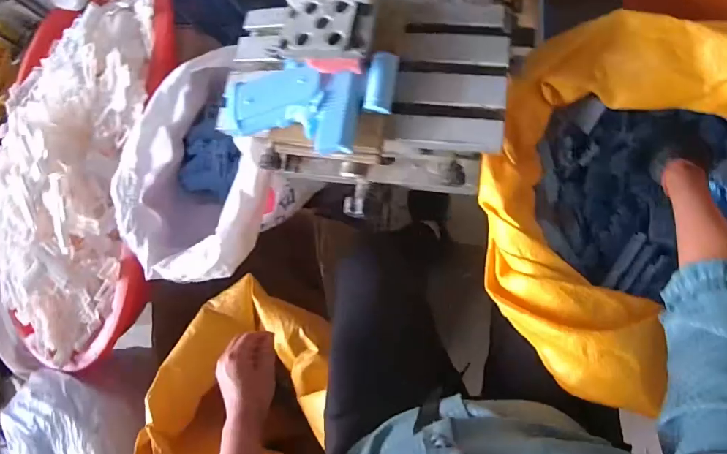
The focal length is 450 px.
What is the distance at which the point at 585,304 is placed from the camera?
0.421 metres

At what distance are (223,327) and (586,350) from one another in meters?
0.585

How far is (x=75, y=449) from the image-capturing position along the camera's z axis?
607 mm

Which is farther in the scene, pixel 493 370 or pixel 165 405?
pixel 165 405

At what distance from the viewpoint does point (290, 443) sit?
3.412ft

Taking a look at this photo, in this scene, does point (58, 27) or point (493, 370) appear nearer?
point (493, 370)

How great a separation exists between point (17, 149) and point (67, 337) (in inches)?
16.07

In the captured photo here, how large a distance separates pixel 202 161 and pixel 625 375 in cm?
86.2

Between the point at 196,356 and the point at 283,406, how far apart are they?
0.489 meters

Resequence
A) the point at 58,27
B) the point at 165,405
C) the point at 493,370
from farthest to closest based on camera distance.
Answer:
the point at 58,27, the point at 165,405, the point at 493,370

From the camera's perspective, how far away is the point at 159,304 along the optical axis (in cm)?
91.1

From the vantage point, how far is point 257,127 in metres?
0.326

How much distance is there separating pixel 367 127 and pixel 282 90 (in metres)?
0.069

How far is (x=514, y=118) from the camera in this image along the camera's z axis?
0.442 m

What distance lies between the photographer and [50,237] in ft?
2.533

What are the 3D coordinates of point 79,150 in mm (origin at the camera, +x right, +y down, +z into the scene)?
(-578, -133, 772)

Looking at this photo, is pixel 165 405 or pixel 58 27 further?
pixel 58 27

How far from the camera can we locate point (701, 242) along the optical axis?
1.192ft

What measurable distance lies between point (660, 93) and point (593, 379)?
309mm

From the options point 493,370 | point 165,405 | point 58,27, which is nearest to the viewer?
point 493,370

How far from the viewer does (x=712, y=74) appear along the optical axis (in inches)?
13.10

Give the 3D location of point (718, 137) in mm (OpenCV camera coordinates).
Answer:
(510, -113, 491)

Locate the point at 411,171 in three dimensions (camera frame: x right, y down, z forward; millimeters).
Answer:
(42, -48, 387)
